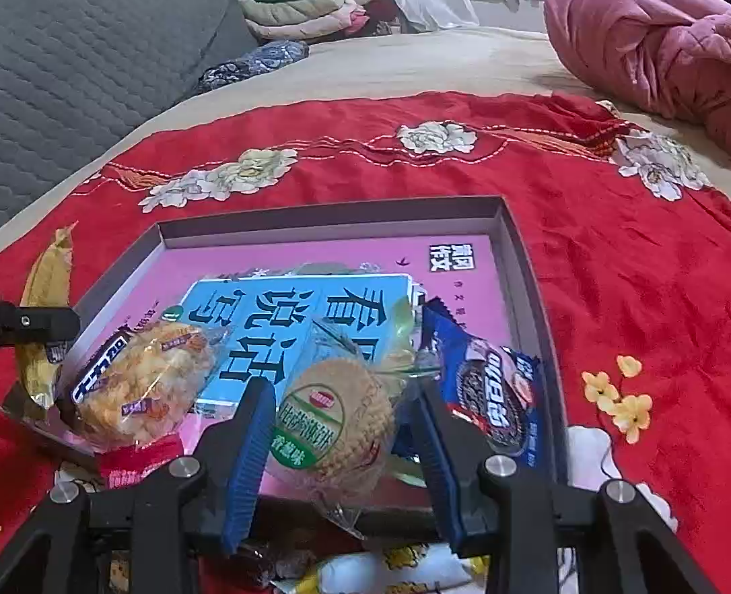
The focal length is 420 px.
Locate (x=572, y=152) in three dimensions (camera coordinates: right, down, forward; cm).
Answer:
(23.2, -15.7, 39.7)

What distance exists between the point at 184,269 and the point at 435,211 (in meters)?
0.209

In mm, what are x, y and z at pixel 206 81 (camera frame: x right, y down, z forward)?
(-494, -676, 1099)

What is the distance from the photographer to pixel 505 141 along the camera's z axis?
0.423m

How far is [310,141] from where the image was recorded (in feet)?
1.654

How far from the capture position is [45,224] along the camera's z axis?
0.450 meters

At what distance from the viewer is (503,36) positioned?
122.8 cm

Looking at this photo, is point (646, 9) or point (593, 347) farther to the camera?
point (646, 9)

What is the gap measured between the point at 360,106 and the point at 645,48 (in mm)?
504

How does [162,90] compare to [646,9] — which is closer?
[646,9]

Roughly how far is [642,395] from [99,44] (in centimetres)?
119.9

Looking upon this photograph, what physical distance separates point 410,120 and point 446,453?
1.678 ft

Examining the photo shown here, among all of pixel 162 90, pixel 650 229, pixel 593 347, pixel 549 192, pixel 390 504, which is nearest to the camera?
pixel 390 504

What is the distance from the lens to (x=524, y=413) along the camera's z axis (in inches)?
6.08

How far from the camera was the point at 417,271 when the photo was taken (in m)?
0.279

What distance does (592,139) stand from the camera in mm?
398

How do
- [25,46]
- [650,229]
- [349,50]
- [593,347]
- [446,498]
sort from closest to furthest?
[446,498], [593,347], [650,229], [25,46], [349,50]

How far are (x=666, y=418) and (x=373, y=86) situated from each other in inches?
30.25

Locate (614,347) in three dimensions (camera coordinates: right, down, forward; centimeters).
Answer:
(14.2, 3.0, 20.3)

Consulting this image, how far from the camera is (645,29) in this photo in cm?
45.1

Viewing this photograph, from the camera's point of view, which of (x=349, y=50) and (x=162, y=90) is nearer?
(x=162, y=90)

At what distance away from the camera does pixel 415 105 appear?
567 mm

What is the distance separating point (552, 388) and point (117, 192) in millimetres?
569
